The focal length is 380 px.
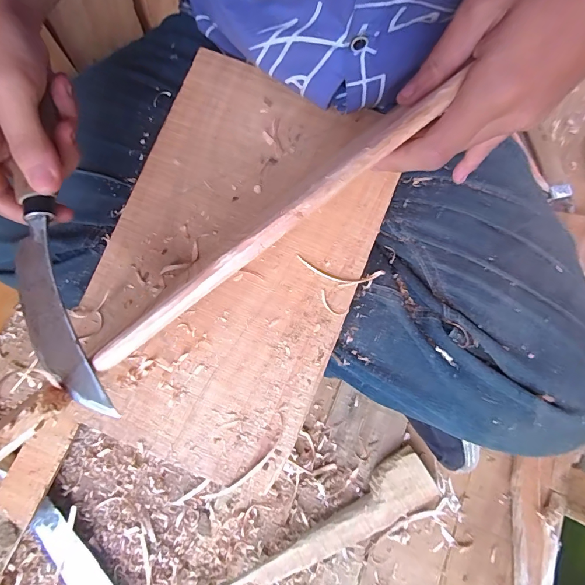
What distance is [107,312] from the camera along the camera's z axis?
0.291 m

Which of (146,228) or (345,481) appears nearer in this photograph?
(146,228)

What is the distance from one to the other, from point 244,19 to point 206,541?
1.705ft

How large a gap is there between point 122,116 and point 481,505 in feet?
1.859

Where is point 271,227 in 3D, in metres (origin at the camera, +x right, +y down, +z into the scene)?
(-0.012, -0.033, 0.184)

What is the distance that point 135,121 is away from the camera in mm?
317

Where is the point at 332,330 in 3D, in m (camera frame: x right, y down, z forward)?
(0.029, 0.028, 0.309)

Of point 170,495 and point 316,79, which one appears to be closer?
point 316,79

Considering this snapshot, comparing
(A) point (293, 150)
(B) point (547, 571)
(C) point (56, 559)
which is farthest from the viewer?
(B) point (547, 571)

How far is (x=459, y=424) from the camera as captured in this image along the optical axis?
0.302 m

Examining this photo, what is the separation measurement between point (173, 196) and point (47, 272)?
0.139 m

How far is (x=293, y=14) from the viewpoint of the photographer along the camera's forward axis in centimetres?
26.3

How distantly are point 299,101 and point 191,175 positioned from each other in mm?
113

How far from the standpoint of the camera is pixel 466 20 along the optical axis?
0.639 feet

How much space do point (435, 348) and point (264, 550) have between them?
32.1 centimetres

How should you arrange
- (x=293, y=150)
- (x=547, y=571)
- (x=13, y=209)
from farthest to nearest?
(x=547, y=571)
(x=293, y=150)
(x=13, y=209)

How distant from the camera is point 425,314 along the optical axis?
0.294 meters

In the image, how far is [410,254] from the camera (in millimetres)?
318

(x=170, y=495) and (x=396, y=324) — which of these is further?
(x=170, y=495)

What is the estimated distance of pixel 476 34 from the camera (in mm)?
196

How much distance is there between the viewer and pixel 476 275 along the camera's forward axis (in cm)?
29.2

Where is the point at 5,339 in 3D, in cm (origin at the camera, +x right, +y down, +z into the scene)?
(-36.5, 5.8, 44.3)

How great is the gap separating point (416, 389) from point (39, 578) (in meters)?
0.458
